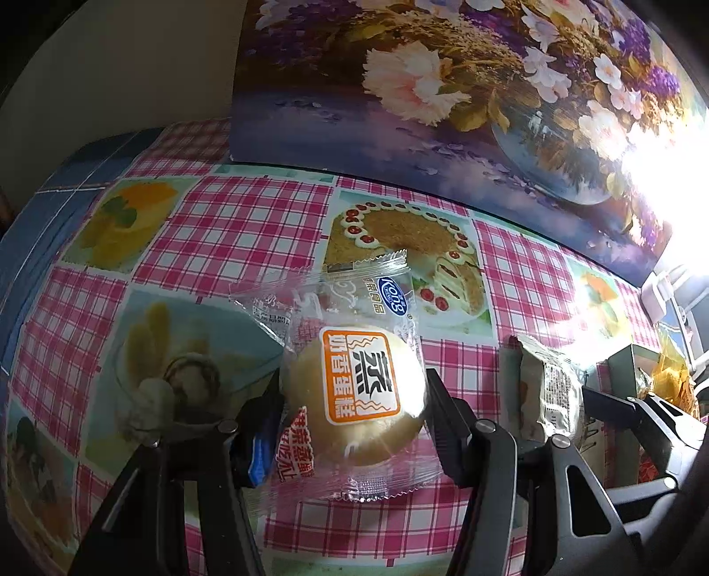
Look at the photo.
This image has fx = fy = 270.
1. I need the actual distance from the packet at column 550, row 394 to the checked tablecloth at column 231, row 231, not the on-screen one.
233 millimeters
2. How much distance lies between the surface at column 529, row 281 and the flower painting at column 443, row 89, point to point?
174 millimeters
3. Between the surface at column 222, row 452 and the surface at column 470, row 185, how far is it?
256 millimeters
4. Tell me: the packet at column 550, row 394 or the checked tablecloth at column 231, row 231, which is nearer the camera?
the packet
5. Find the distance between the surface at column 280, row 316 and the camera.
95 millimeters
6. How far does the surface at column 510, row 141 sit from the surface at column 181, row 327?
285 millimeters
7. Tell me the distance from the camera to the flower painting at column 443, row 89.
159 millimeters
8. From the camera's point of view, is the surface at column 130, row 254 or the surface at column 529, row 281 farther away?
the surface at column 529, row 281
